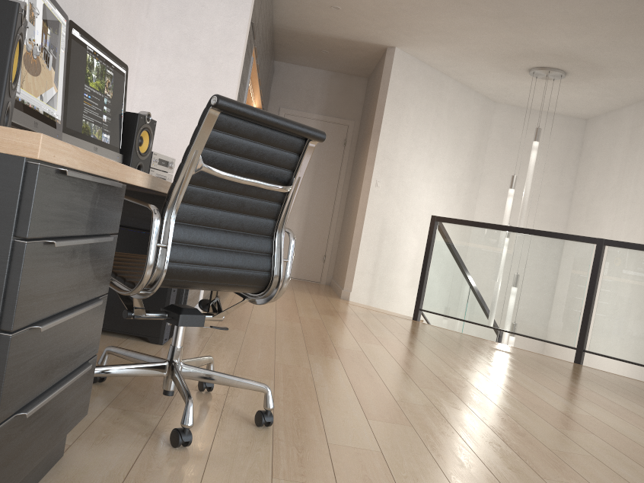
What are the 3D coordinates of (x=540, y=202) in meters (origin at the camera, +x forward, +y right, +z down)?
(8.87, 2.83, -0.51)

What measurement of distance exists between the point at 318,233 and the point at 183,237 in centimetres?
673

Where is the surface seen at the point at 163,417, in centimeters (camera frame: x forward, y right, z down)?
(214, -51, 56)

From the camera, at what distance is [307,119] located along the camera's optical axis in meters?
8.65

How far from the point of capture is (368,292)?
289 inches

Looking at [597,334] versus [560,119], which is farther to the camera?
[560,119]

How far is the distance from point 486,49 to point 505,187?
8.52 feet

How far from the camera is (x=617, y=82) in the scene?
702 centimetres

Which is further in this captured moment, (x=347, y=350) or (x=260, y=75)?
(x=260, y=75)

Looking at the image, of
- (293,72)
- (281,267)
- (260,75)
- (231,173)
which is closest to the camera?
(231,173)

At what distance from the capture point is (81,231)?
135 cm

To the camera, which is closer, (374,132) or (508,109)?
(374,132)

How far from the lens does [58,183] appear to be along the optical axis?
1.17 m

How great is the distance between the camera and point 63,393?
1.43 meters

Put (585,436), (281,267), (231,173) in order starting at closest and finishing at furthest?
(231,173)
(281,267)
(585,436)

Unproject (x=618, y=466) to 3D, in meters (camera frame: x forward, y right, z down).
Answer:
(2.56, 1.11, 0.85)

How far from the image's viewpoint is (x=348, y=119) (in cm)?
868

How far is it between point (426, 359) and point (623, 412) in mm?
1136

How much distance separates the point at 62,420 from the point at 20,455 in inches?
9.6

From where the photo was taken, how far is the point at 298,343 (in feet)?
13.0

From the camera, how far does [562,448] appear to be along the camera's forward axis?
8.78 feet

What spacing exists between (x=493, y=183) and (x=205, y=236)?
288 inches

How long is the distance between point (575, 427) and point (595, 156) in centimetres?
609
